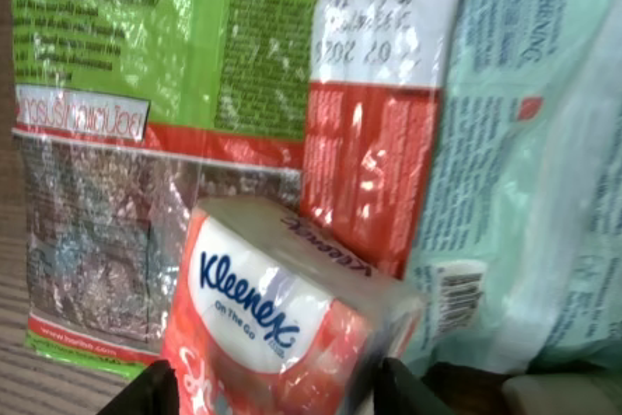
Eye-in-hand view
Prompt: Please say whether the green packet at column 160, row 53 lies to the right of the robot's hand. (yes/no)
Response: No

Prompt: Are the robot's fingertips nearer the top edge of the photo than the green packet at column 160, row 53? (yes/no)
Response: No

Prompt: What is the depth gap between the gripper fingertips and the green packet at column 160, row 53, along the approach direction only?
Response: Around 2.6 in

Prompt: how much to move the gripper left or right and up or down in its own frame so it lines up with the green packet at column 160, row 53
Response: 1.3 in to the left and 2.3 in up

